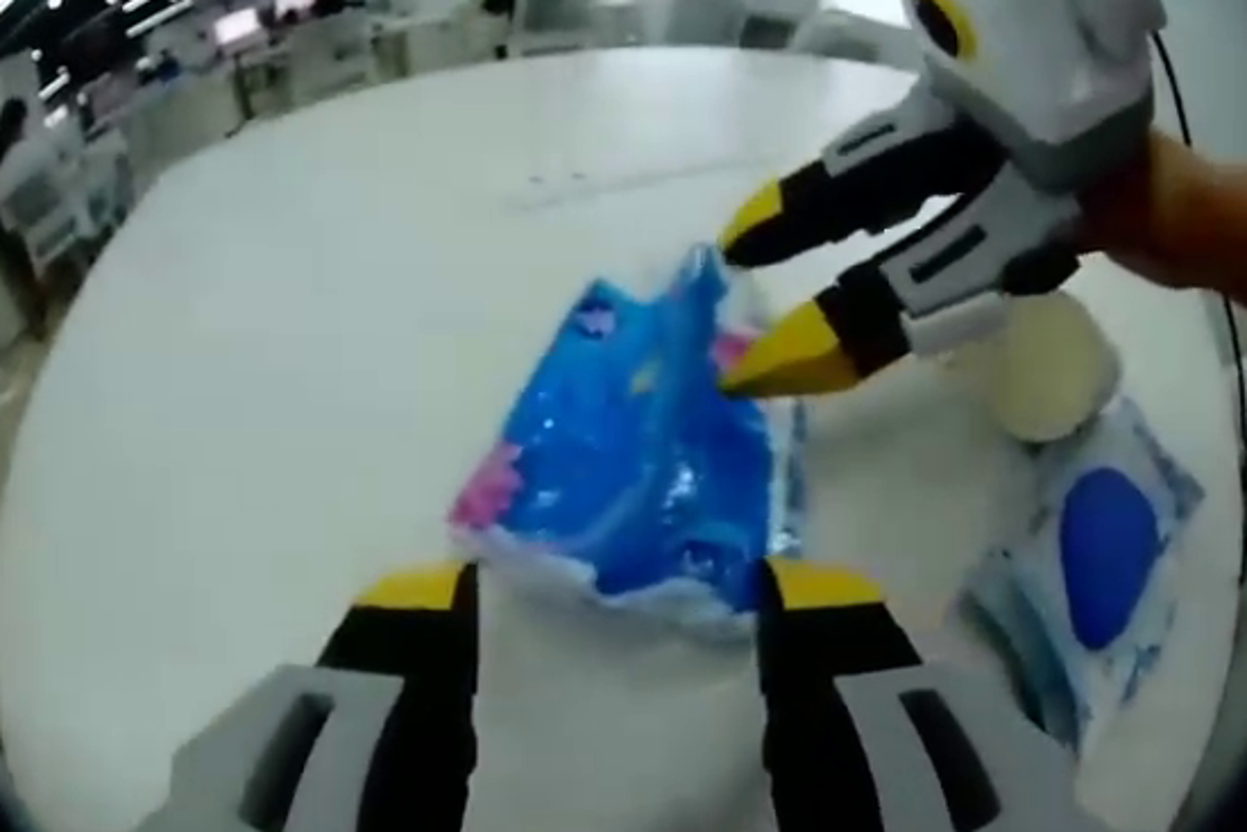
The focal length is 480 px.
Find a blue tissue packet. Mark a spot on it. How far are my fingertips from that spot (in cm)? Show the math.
Where the fingertips would meet: pixel (604, 549), depth ≈ 12.4 cm
Blue tissue packet: pixel (631, 488), depth ≈ 12.6 cm
Forward = object depth − fingertip depth = 12.6 − 12.4 = 0.2 cm
Right of the fingertips ≈ 0.7 cm
Down from the fingertips ≈ -1.7 cm
Straight-line distance = √(forward² + right² + down²) = √(0.2² + 0.7² + (-1.7)²) = 1.8 cm
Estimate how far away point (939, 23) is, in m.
0.083
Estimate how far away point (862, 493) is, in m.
0.160
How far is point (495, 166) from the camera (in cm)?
35.6
